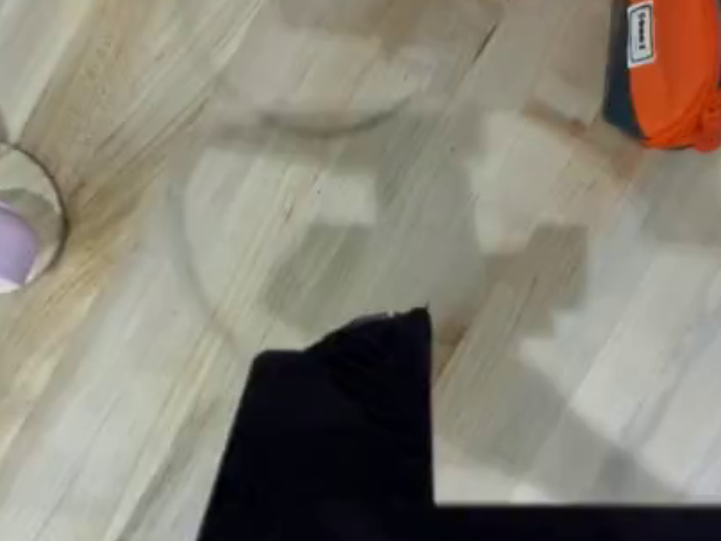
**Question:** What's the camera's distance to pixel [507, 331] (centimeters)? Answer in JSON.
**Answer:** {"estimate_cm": 45.0}

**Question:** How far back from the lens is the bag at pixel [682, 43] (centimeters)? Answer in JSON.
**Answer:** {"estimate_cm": 36.4}

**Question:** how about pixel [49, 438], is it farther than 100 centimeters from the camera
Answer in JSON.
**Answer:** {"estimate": false}

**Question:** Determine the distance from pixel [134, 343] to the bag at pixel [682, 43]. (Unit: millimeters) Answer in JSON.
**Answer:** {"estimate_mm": 397}

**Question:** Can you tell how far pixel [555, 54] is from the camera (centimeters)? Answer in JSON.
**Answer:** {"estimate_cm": 43.4}

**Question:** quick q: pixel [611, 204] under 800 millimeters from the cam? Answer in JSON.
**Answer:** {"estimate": true}

